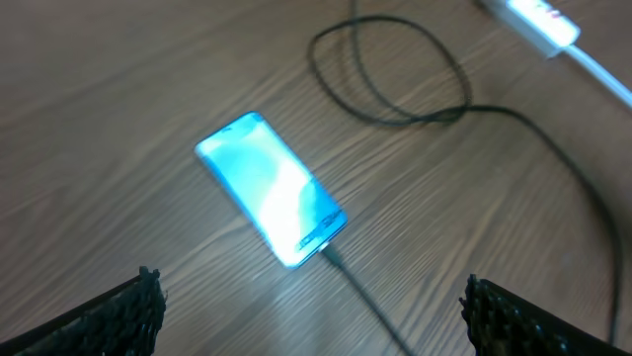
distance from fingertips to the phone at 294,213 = 22 centimeters.
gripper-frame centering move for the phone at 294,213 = Left by 2 centimeters and down by 10 centimeters.
